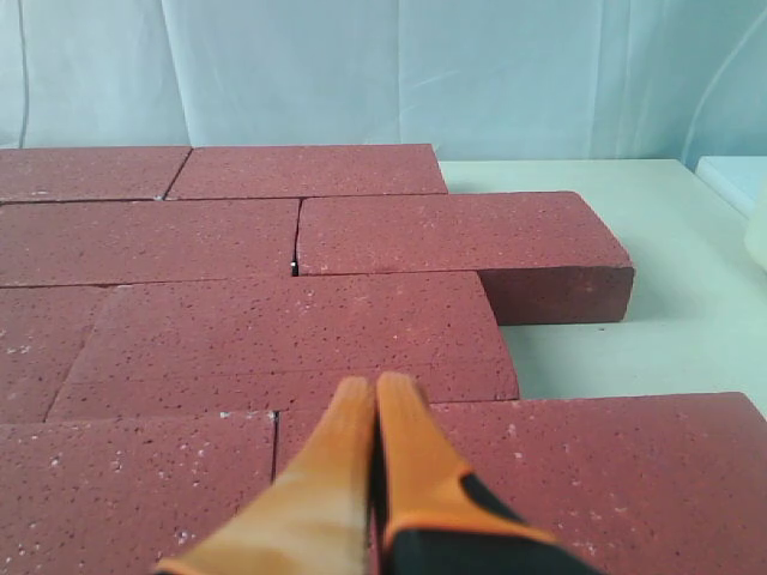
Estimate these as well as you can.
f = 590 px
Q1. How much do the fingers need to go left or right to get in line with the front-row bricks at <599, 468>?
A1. right 3.9 inches

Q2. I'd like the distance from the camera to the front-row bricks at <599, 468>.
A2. around 10.6 inches

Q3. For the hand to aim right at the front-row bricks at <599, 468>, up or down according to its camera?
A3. down

